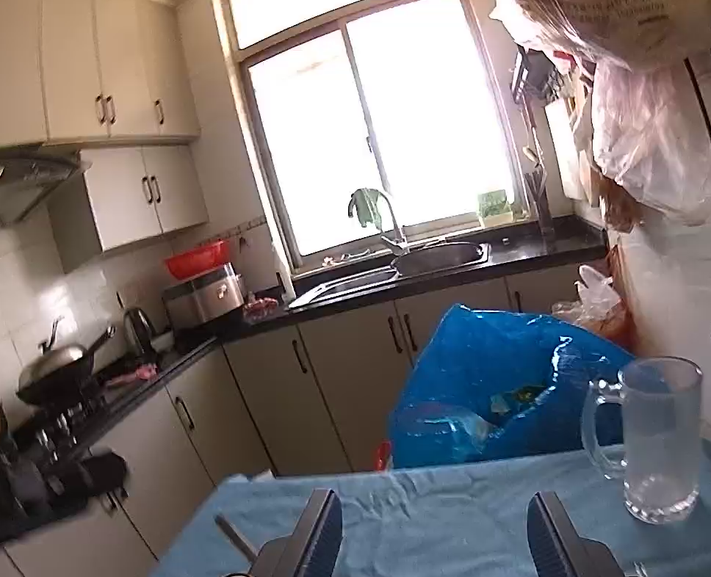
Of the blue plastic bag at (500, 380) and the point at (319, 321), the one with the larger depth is the point at (319, 321).
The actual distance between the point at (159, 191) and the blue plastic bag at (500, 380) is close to 176 centimeters.
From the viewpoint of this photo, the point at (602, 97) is 50 centimeters away.
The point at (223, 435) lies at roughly 160 centimeters from the camera.
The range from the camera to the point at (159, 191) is 192 centimeters.
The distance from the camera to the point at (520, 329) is 75 centimeters.
